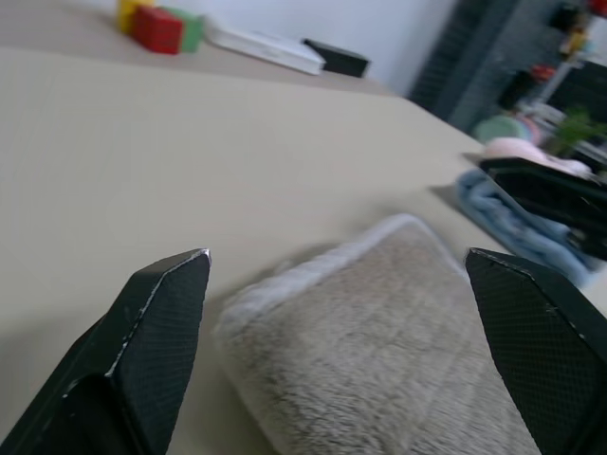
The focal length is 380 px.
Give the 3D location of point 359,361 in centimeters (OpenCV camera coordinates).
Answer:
(2.0, 4.7, 13.0)

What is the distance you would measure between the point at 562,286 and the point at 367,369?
7.4cm

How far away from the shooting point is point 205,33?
0.56 metres

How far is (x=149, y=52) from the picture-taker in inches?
16.76

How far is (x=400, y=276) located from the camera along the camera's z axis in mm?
187

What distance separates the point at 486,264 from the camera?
9.0 centimetres

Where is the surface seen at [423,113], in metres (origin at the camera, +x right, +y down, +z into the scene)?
(0.239, -0.232, 0.743)

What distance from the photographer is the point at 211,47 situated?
1.801 ft

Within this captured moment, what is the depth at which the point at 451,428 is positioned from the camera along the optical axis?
125 millimetres

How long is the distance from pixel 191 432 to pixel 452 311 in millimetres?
133

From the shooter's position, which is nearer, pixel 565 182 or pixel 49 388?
pixel 49 388

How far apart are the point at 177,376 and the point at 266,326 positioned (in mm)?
49

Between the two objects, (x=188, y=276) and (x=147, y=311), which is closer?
(x=147, y=311)

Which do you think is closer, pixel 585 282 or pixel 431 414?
pixel 431 414

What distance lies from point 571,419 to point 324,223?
200 mm

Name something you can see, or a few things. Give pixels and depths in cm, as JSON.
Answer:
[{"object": "towel", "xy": [379, 352], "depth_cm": 13.8}]

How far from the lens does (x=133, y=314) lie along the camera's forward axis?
64 mm

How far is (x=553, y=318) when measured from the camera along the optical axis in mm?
67
